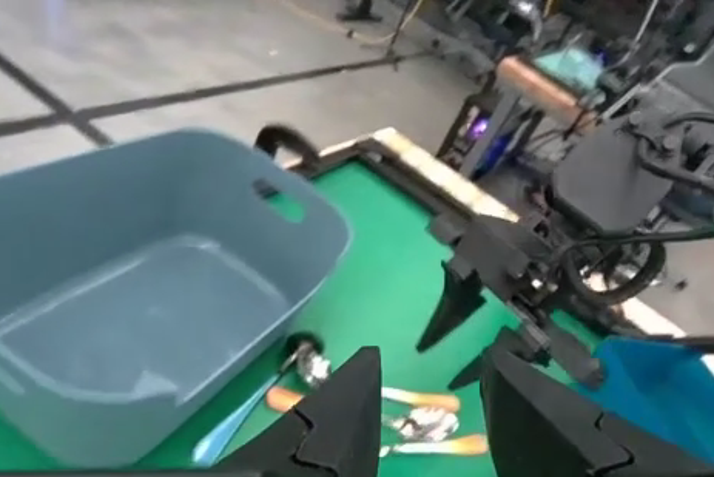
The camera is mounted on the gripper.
How far is the grey-blue bin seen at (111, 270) from me, looking through this camera in centimeters? A rough figure will do.
43 centimetres
do i go right to grab the grey-blue bin? Reply YES or NO.
NO
